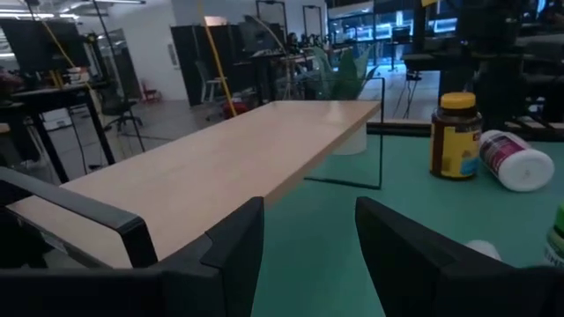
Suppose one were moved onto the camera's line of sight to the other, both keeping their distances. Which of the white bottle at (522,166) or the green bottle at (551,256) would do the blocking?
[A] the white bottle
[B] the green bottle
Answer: [B] the green bottle
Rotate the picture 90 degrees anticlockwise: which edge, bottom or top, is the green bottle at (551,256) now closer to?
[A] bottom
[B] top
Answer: [B] top
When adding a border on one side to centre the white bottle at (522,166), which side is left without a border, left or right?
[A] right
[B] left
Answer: [B] left
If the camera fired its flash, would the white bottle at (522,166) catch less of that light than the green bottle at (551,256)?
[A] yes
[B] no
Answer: [A] yes
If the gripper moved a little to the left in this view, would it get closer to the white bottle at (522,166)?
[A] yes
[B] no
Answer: [B] no
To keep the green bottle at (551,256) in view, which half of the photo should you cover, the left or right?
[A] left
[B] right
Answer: [A] left
